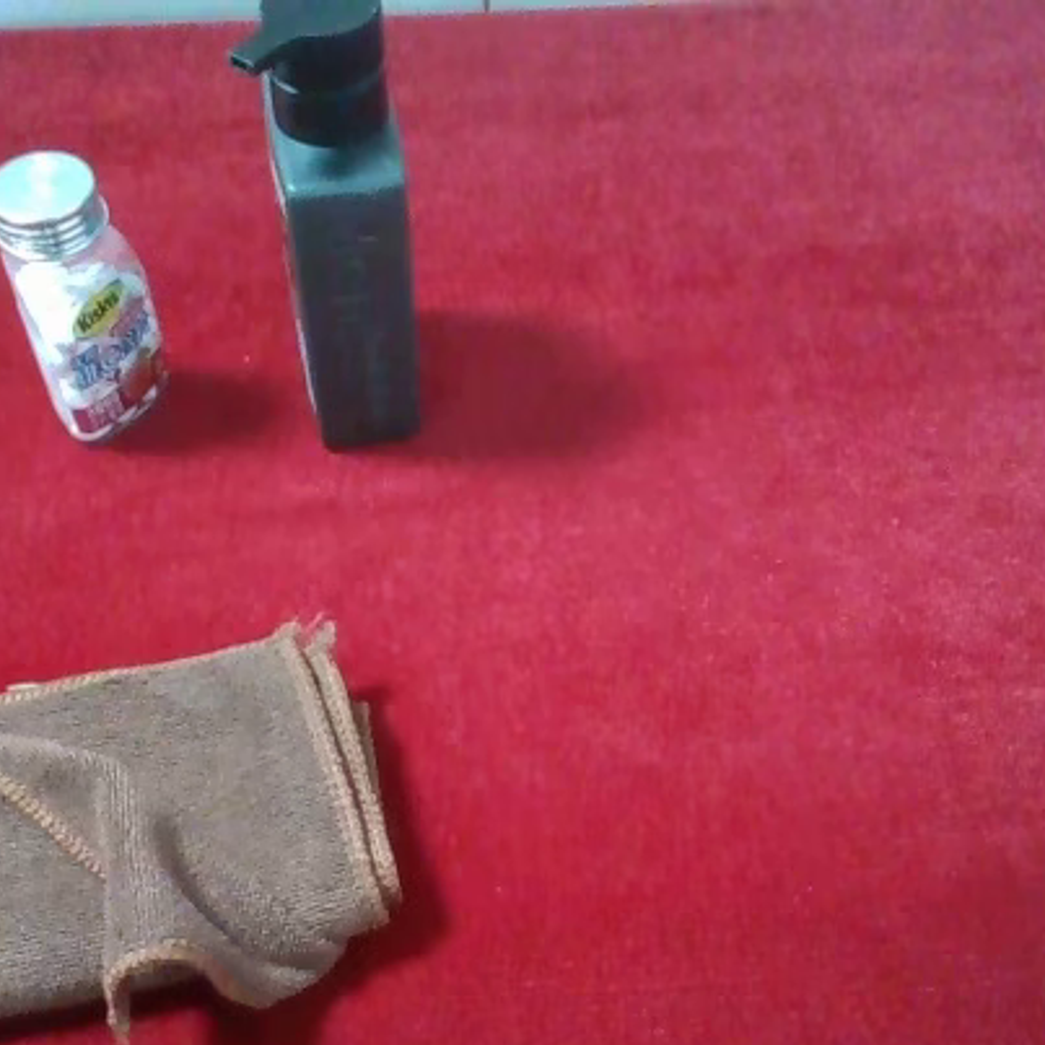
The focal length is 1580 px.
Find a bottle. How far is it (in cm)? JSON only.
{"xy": [320, 50], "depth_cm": 38.9}
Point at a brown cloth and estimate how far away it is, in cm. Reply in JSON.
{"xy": [89, 836], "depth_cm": 39.5}
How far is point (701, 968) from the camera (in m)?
0.397
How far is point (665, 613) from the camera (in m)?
0.462
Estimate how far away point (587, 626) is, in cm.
46.1
